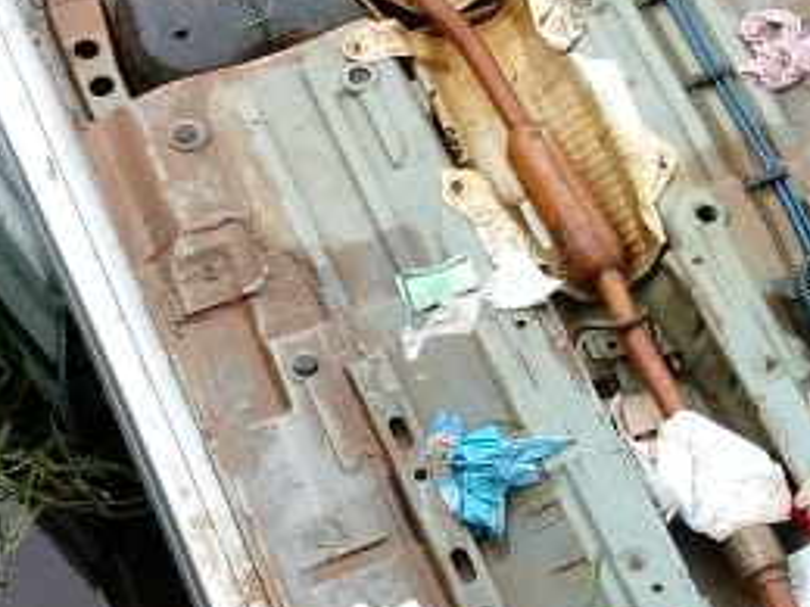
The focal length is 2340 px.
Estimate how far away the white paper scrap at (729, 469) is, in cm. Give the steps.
Edges: (650, 444), (788, 523)
True span ≈ 19.1 cm
Span in the image = √((788 − 650)² + (523 − 444)²) = 159 px
Distance from the camera = focal length × true span / span in the image = 2340 × 19.1 / 159 = 281.1 cm
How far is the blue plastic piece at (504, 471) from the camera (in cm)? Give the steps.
Edges: (428, 446), (571, 446)
True span ≈ 17.2 cm
Span in the image = 571 − 428 = 143 px
Distance from the camera = focal length × true span / span in the image = 2340 × 17.2 / 143 = 281.5 cm
